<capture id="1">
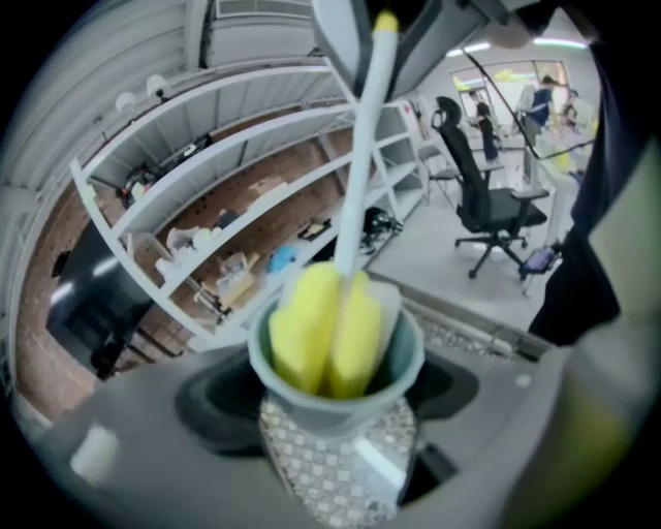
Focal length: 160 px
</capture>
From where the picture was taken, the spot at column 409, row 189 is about 215 cm away.
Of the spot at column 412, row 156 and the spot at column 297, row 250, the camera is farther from the spot at column 412, row 156.
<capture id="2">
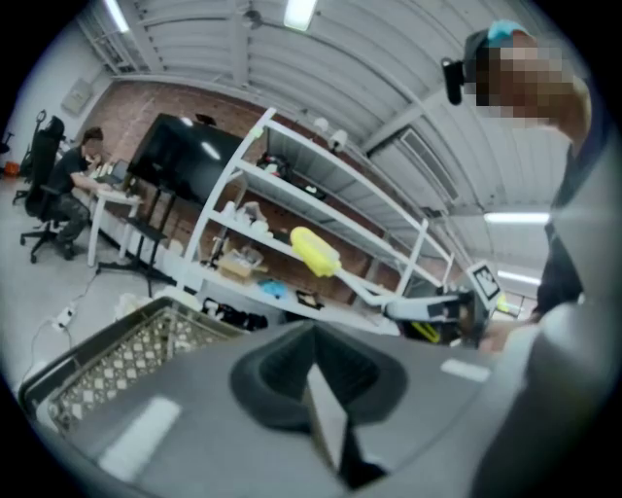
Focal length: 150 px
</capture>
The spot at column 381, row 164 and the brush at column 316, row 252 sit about 204 cm from each other.
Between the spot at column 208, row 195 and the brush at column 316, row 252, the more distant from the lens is the spot at column 208, row 195.
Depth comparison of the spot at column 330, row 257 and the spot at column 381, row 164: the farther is the spot at column 381, row 164.
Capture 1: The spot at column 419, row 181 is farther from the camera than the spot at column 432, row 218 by 35 cm.
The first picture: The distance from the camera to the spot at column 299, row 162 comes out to 145 cm.
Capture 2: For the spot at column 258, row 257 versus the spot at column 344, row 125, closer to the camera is the spot at column 258, row 257.
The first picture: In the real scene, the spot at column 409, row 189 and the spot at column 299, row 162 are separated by 170 cm, point to point.
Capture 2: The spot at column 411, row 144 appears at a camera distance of 122 cm.
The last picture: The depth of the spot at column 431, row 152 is 117 cm.
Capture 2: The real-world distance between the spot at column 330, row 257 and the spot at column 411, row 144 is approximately 187 cm.
